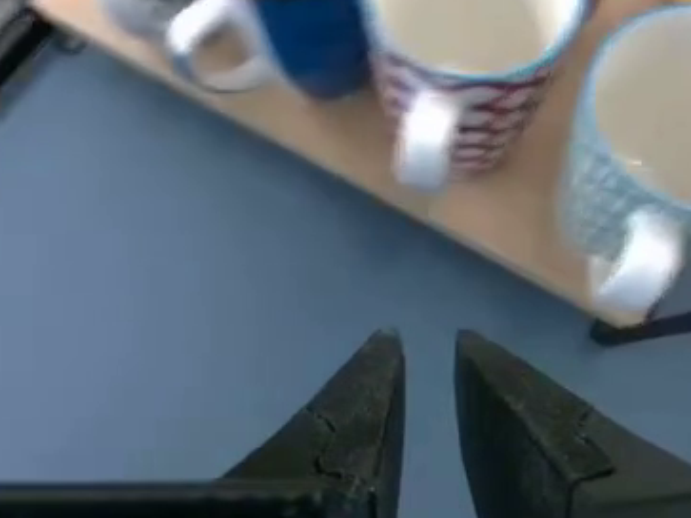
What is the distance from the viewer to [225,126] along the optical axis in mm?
401

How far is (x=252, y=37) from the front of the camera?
0.887 feet

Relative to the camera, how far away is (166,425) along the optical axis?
352mm

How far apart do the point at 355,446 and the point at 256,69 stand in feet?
0.904

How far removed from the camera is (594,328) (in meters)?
0.332

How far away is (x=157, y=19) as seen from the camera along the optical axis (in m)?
0.286

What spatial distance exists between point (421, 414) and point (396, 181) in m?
0.126

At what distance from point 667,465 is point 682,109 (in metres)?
0.216

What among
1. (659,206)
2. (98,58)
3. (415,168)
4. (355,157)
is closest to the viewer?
(659,206)

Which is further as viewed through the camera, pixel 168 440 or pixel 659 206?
pixel 168 440

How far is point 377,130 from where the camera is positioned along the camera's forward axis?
1.100 ft

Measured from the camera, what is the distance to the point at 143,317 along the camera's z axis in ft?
1.221

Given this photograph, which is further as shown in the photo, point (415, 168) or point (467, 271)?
point (467, 271)

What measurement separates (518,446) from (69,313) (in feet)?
1.182

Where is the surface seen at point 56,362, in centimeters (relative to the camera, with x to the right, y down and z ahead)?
(-17.1, 6.1, 37.1)

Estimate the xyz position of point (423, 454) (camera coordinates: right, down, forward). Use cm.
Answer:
(4.2, 10.4, 32.9)

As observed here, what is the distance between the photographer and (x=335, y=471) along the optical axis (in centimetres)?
6.1

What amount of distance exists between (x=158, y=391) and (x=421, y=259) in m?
0.169

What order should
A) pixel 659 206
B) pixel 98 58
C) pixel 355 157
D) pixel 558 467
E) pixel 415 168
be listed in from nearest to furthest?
pixel 558 467, pixel 659 206, pixel 415 168, pixel 355 157, pixel 98 58

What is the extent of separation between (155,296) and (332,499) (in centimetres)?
35.8

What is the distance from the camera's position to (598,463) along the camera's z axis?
0.061 m

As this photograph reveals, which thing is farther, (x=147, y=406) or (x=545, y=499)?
(x=147, y=406)

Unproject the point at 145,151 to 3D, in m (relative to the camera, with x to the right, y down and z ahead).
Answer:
(-0.129, -0.070, 0.404)
